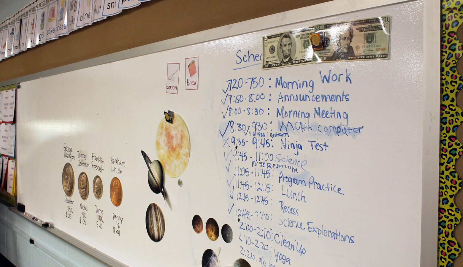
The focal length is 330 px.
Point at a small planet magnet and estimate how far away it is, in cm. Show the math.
Position in the image: (154, 174)
Edge pixels: (142, 150), (163, 195)
Size in the image = √((163 - 142)² + (195 - 150)²) = 50 px
Actual size ≈ 23.6 cm
Distance = focal length · actual size / size in the image = 330 · 23.6 / 50 = 155.8 cm
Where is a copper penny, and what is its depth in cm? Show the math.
Position in the image: (115, 191)
Edge pixels: (115, 177), (116, 206)
Size in the image = √((116 - 115)² + (206 - 177)²) = 29 px
Actual size ≈ 15.7 cm
Distance = focal length · actual size / size in the image = 330 · 15.7 / 29 = 178.7 cm
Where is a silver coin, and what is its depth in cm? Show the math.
Position in the image: (68, 179)
Edge pixels: (67, 163), (69, 196)
Size in the image = √((69 - 67)² + (196 - 163)²) = 33 px
Actual size ≈ 21.8 cm
Distance = focal length · actual size / size in the image = 330 · 21.8 / 33 = 218.0 cm
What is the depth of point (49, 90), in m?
2.277
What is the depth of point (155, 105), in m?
1.553
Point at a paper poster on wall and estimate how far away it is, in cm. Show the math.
Position in the image: (41, 25)
Edge pixels: (38, 44), (43, 6)
Size in the image = √((43 - 38)² + (44 - 6)²) = 38 px
Actual size ≈ 28.6 cm
Distance = focal length · actual size / size in the image = 330 · 28.6 / 38 = 248.4 cm
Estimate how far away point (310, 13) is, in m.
1.103
